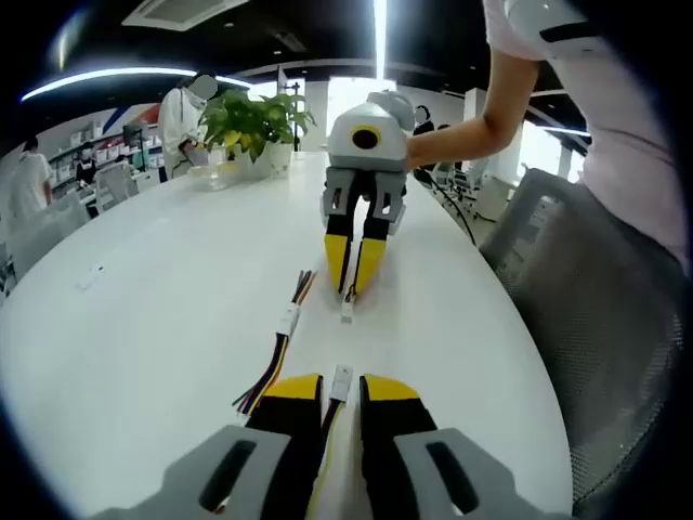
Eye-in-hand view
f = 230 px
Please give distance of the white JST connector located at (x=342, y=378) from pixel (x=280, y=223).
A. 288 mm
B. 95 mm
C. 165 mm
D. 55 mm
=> A. 288 mm
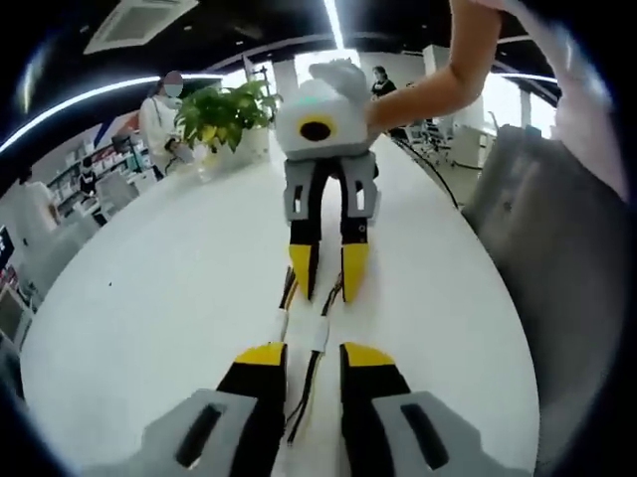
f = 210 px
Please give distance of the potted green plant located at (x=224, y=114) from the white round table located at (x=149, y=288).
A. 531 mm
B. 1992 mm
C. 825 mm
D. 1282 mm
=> A. 531 mm
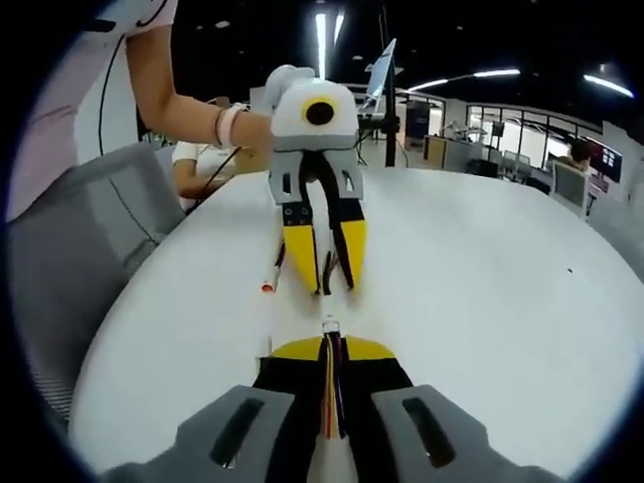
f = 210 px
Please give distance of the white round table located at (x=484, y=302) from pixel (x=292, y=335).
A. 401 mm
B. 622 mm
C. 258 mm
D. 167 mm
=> D. 167 mm
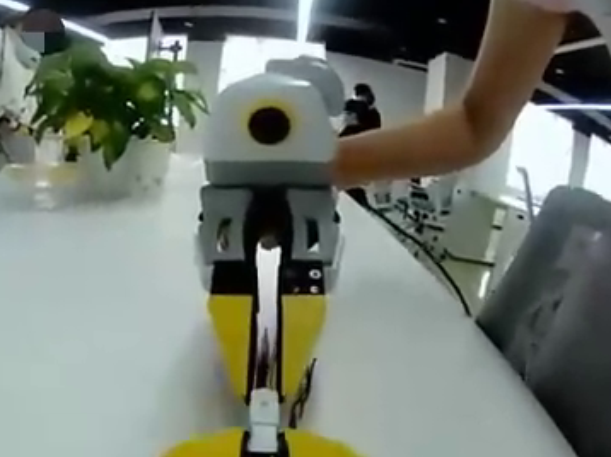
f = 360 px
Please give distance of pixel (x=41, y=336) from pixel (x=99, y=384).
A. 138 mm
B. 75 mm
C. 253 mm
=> B. 75 mm
